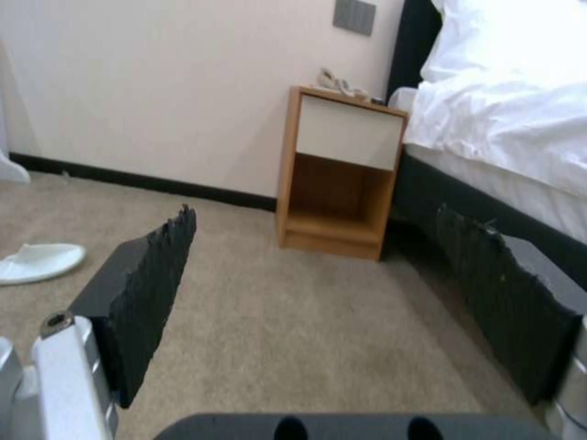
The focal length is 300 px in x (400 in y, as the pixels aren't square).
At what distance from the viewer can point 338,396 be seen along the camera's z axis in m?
0.62

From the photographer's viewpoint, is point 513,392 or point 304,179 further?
point 304,179

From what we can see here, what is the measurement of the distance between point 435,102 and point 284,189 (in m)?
0.56

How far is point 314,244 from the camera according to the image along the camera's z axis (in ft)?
3.76

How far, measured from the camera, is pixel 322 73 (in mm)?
1216

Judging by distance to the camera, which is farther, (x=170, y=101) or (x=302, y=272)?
(x=170, y=101)

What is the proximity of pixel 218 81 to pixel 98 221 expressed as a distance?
61.3cm

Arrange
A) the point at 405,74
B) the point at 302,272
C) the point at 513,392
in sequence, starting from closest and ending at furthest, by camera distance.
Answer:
the point at 513,392
the point at 302,272
the point at 405,74

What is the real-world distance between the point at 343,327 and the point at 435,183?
0.45m

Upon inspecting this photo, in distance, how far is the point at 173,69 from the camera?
122.0 cm

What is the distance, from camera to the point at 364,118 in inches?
40.62

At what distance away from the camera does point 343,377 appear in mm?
663

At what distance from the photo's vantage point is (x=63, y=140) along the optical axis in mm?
1240

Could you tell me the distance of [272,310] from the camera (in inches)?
31.97

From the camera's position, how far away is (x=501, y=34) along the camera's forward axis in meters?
1.01

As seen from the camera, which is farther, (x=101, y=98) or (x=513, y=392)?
(x=101, y=98)

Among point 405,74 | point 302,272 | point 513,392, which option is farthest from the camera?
point 405,74

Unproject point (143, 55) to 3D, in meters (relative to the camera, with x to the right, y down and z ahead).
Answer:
(-0.609, -0.492, 1.194)

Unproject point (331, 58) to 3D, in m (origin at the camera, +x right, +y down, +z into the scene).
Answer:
(0.156, -0.519, 1.285)

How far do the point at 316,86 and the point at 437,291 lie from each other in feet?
2.57

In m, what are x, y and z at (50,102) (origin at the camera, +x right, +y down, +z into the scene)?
(-0.992, -0.353, 1.199)

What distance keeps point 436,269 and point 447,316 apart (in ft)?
0.99

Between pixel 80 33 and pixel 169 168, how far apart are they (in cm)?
49.4
